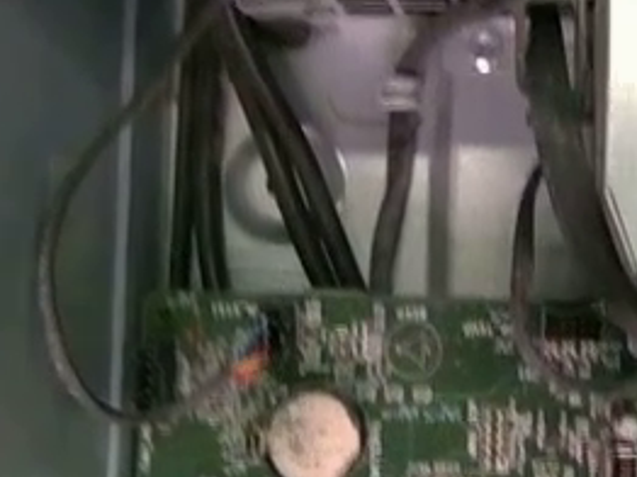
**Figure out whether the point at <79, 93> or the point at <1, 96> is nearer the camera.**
point at <1, 96>

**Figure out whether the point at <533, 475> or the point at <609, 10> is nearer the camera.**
point at <609, 10>

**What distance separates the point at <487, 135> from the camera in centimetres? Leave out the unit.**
22.1

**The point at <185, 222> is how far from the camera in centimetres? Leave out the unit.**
23.5

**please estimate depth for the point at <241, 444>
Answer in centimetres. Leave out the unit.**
21.9

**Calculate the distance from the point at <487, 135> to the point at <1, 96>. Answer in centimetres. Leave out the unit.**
10.4

